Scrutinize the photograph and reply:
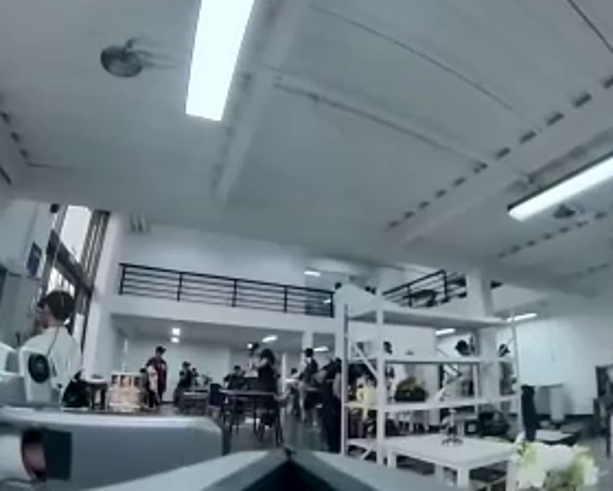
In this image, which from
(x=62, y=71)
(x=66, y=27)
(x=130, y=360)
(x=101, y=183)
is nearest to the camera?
(x=66, y=27)

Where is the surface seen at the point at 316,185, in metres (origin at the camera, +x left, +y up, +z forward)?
(-0.092, 0.558, 3.047)

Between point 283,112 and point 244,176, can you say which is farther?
point 244,176

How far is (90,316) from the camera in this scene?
493.0 cm

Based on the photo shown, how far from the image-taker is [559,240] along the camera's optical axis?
3.71 meters

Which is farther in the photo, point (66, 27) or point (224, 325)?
point (224, 325)

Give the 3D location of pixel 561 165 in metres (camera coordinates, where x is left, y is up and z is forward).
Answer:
(-2.203, 0.743, 2.474)

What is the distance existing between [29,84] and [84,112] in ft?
1.44

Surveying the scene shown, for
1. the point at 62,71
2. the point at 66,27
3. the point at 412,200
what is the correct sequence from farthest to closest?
1. the point at 412,200
2. the point at 62,71
3. the point at 66,27

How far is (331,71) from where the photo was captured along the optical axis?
1896 mm

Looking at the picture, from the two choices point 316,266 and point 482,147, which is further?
point 316,266

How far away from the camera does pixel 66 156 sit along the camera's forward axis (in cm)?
251.3

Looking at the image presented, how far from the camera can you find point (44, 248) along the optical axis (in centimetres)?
325.4

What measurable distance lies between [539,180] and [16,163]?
4697 millimetres

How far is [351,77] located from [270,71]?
550 millimetres

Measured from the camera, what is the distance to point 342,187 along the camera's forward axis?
306.1cm

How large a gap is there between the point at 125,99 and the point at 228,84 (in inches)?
40.26

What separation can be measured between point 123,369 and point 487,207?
5.94 metres

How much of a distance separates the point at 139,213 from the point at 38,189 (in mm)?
1004

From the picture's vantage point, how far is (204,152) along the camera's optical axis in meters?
2.60

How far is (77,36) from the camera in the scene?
60.27 inches

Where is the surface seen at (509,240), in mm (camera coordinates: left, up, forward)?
(-2639, 119, 3963)

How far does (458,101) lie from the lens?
6.706 ft
